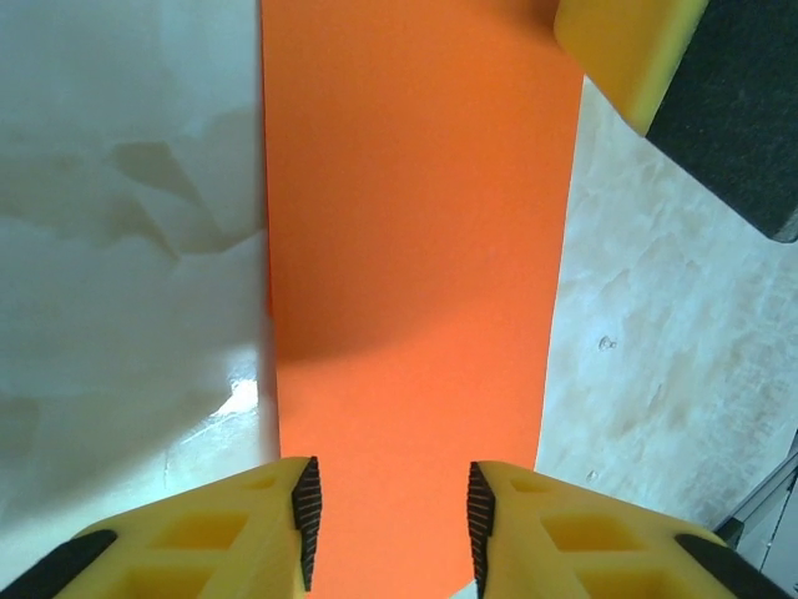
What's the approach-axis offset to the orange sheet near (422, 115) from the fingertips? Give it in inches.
Close to 2.0 in.
